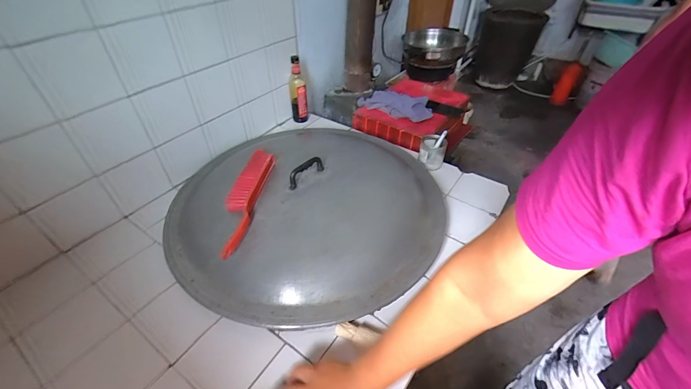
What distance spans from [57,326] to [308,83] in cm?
99.2

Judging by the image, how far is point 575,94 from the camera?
7.610 feet

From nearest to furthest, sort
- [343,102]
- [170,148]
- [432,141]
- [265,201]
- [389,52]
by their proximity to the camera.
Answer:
1. [265,201]
2. [170,148]
3. [432,141]
4. [343,102]
5. [389,52]

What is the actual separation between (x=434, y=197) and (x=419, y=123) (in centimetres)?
39.5

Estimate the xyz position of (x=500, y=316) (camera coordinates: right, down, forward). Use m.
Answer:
(0.169, 0.133, 0.342)

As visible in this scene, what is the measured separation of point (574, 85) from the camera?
231.7cm

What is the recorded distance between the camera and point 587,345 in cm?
45.5

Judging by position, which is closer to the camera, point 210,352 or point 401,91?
point 210,352

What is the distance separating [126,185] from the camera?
0.834 meters

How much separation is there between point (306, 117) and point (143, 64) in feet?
1.909

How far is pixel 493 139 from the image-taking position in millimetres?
2126

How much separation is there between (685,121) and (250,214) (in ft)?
2.217

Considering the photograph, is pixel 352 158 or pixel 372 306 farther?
pixel 352 158

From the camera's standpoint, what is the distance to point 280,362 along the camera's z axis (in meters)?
0.584

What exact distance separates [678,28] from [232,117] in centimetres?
101.7

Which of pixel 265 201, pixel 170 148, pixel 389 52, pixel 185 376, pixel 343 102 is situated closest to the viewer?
pixel 185 376

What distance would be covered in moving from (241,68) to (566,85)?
94.96 inches

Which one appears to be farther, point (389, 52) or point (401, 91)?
point (389, 52)

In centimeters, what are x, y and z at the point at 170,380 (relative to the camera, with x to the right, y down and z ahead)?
(-31.4, 33.3, 56.3)

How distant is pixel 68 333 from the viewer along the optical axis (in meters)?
0.618

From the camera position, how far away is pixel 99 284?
2.309ft

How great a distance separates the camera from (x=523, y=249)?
0.891 ft

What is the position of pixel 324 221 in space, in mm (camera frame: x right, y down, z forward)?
(-49, 61, 722)
